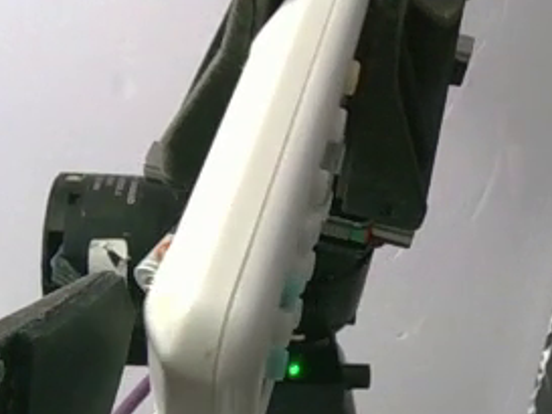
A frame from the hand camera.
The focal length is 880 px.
which nearer the surface at column 79, row 370 or the surface at column 393, row 400: The surface at column 79, row 370
depth at the surface at column 441, row 67: 25.9 cm
the surface at column 122, row 146 distance from viewpoint: 75.2 cm
range to the surface at column 399, row 338: 77.9 cm
